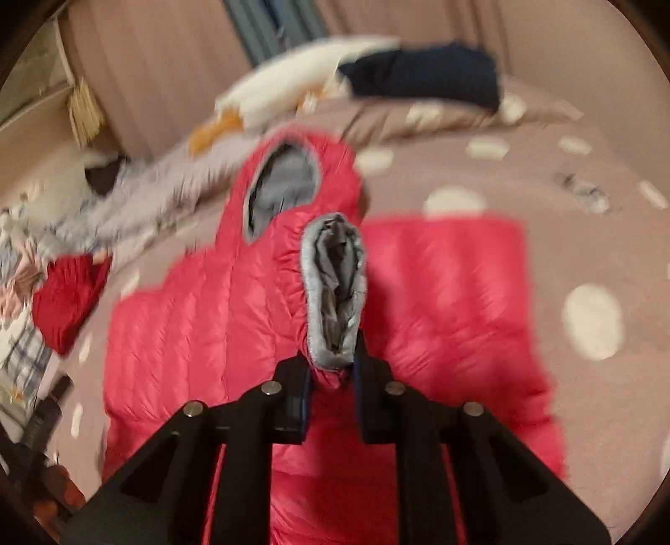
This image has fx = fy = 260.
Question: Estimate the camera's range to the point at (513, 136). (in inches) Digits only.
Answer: 12.8

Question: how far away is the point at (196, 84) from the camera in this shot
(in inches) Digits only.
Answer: 34.6

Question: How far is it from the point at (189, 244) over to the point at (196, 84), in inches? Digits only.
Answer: 43.7

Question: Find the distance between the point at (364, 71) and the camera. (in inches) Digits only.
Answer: 14.3

